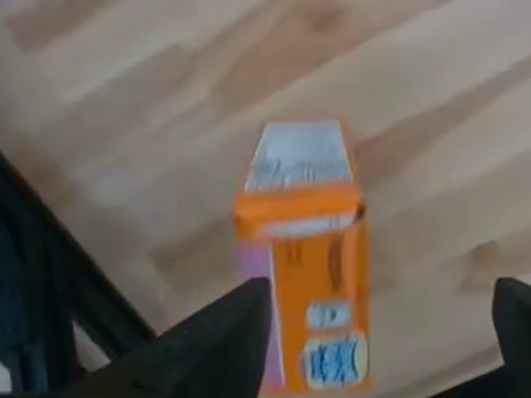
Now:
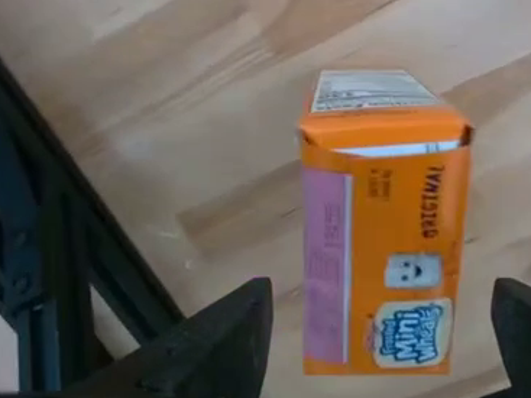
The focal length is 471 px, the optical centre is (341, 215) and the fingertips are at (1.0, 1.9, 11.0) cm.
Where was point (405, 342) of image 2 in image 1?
[330, 368]
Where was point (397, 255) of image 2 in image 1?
[314, 304]
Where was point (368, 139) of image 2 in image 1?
[284, 218]
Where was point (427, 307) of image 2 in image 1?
[344, 340]
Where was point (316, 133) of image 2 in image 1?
[244, 214]
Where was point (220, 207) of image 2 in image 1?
[185, 243]
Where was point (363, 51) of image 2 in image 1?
[302, 104]
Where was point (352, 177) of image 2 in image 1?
[273, 248]
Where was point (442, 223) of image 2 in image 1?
[346, 278]
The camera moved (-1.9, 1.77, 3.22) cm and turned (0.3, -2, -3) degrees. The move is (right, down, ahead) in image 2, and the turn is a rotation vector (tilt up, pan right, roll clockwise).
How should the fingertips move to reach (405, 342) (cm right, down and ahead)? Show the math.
Same point in image 1: (330, 368)
Lens distortion: small
Corrected for the turn = (330, 368) rotated by (-0.3, 2, 3) degrees = (338, 370)
Disparity in x = 338 − 405 = -67 px
Pixels from centre = 338 − 341 = -3 px
Depth = (focal length × move right − pixels from centre × move ahead) ÷ disparity = (471 × (-1.9) − (-3) × 3.22) ÷ (-67) = (-894.9 − (-9.66)) ÷ (-67) = -885.24 ÷ (-67) = 13.2 cm
Right of the camera = (x − centre x) × depth ÷ focal length = (405 − 341) × 13.2 ÷ 471 = 1.8 cm
Down from the camera = (y − centre y) × depth ÷ focal length = (342 − 215) × 13.2 ÷ 471 = 3.6 cm
From the fingertips = (right, down, depth) − fingertips = (1.8, 3.6, 13.2) − (1.0, 1.9, 11.0) = (0.8, 1.7, 2.2) cm
Between the fingers? no
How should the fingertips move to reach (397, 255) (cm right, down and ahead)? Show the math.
Same point in image 1: (314, 304)
Lens distortion: small
Corrected for the turn = (314, 304) rotated by (-0.3, 2, 3) degrees = (326, 305)
Disparity in x = 326 − 397 = -71 px
Pixels from centre = 326 − 341 = -15 px
Depth = (focal length × move right − pixels from centre × move ahead) ÷ disparity = (471 × (-1.9) − (-15) × 3.22) ÷ (-71) = (-894.9 − (-48.3)) ÷ (-71) = -846.6 ÷ (-71) = 11.9 cm
Right of the camera = (x − centre x) × depth ÷ focal length = (397 − 341) × 11.9 ÷ 471 = 1.4 cm
Down from the camera = (y − centre y) × depth ÷ focal length = (255 − 215) × 11.9 ÷ 471 = 1.0 cm
From the fingertips = (right, down, depth) − fingertips = (1.4, 1.0, 11.9) − (1.0, 1.9, 11.0) = (0.4, -0.9, 0.9) cm
Between the fingers? maybe
